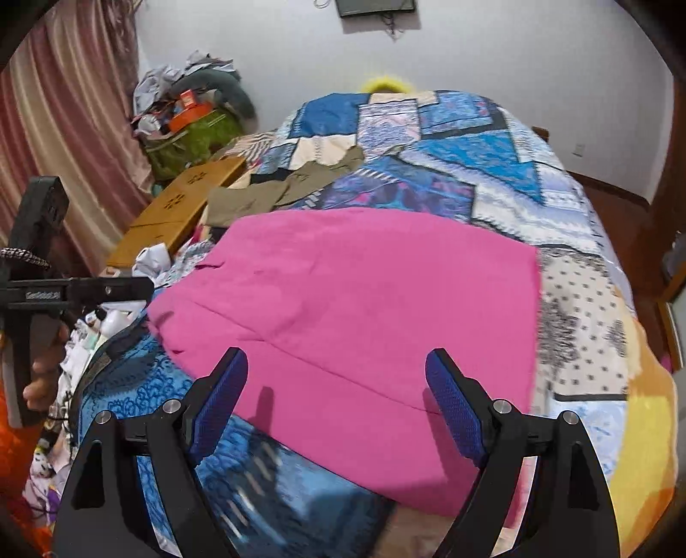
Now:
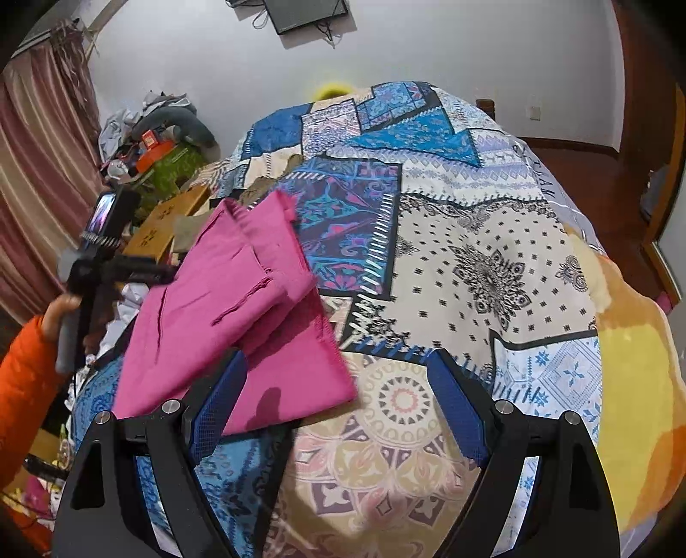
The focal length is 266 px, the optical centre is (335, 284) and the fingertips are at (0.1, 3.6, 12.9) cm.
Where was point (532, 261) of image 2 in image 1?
[585, 318]
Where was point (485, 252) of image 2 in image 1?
[544, 298]
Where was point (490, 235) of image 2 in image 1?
[551, 282]
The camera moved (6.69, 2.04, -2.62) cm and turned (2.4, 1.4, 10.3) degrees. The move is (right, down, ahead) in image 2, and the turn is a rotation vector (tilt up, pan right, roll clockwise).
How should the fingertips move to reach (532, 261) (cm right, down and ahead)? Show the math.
In image 1: (585, 318)
Lens distortion: too large to triangulate
Depth ≈ 22.3 cm
Right of the camera ≈ 20.8 cm
Down from the camera ≈ -2.4 cm
Offset = (right, down, depth) - fingertips = (20.8, -2.4, 22.3) - (0.1, 3.6, 12.9) = (20.7, -6.0, 9.4) cm
Would the fingertips close on that exact spot? no
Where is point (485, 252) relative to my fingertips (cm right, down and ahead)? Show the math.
In image 1: (544, 298)
Lens distortion: too large to triangulate
Depth ≈ 27.9 cm
Right of the camera ≈ 17.9 cm
Down from the camera ≈ -3.9 cm
Offset = (right, down, depth) - fingertips = (17.9, -3.9, 27.9) - (0.1, 3.6, 12.9) = (17.8, -7.5, 15.0) cm
Would the fingertips close on that exact spot? no
